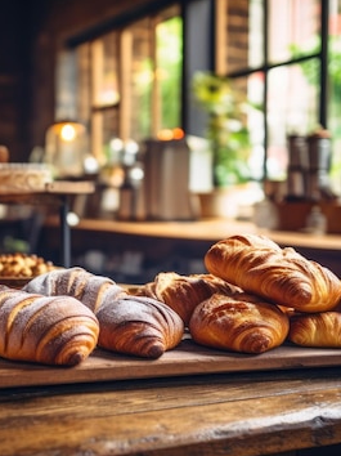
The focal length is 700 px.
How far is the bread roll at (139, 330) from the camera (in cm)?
113.8
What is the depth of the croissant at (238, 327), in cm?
117.1
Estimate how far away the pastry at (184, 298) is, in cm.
128.8
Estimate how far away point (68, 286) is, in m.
1.297
